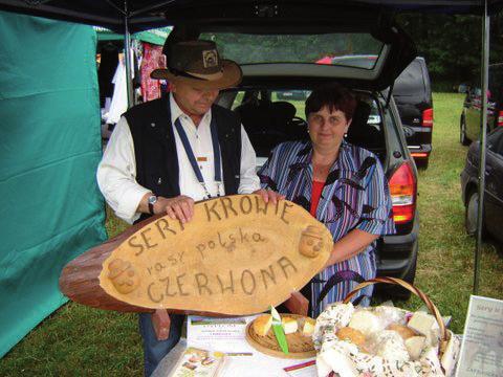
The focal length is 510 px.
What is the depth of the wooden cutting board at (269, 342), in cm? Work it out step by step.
Opposite edges: (245, 336), (311, 337)
Real size: about 18.6 cm
Apparent size = sqrt((311 - 245)^2 + (337 - 336)^2) = 66 px
Distance from the camera = focal length * real size / apparent size = 510 * 18.6 / 66 = 143.7 cm
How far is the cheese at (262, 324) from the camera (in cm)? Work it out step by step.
Opposite edges: (263, 313), (263, 336)
Real size: about 6.7 cm
Apparent size = 336 - 313 = 23 px
Distance from the camera = focal length * real size / apparent size = 510 * 6.7 / 23 = 148.6 cm
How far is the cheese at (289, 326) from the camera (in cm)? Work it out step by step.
Opposite edges: (288, 316), (288, 334)
Real size: about 5.1 cm
Apparent size = 334 - 316 = 18 px
Distance from the camera = focal length * real size / apparent size = 510 * 5.1 / 18 = 144.5 cm
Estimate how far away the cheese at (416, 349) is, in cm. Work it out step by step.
Opposite edges: (415, 336), (415, 359)
Real size: about 5.6 cm
Apparent size = 359 - 336 = 23 px
Distance from the camera = focal length * real size / apparent size = 510 * 5.6 / 23 = 124.2 cm
